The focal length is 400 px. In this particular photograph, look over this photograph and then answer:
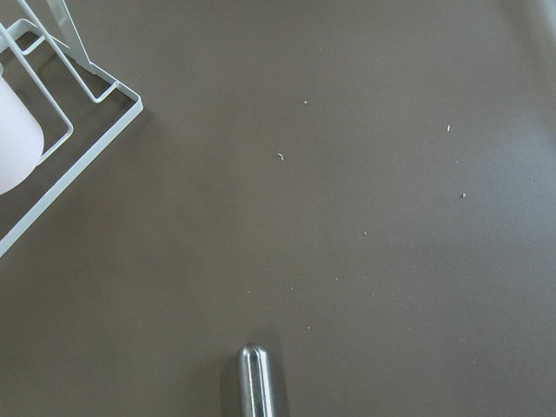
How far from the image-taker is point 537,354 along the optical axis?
1.139 feet

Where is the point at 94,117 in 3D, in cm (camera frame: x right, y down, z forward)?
(-15.8, -8.0, 34.6)

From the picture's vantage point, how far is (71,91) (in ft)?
1.151

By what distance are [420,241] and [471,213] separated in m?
0.062

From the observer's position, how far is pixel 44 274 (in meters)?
0.304

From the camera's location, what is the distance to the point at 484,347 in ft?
1.120

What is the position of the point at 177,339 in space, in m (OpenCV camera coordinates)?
(-0.076, 0.097, 0.305)

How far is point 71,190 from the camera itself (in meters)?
0.326

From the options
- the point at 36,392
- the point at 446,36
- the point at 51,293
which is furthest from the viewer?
the point at 446,36

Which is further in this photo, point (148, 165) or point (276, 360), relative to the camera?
point (148, 165)

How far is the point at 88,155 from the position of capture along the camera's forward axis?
1.073 feet

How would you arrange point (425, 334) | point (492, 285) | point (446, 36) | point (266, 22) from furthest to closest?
point (446, 36) > point (266, 22) > point (492, 285) > point (425, 334)

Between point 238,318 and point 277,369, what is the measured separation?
0.049 metres

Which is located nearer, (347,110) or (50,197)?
(50,197)

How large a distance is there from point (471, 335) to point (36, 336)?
1.125 feet

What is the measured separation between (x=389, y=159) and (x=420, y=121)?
5.7 cm

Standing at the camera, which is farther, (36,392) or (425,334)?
(425,334)

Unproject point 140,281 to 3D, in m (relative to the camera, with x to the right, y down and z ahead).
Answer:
(-0.107, 0.055, 0.313)

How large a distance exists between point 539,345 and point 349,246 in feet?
0.614

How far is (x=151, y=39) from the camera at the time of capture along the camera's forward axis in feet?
1.255

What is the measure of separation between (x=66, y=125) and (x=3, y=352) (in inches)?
7.14

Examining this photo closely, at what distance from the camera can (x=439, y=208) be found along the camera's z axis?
1.233 ft

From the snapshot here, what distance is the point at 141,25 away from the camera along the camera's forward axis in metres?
0.386
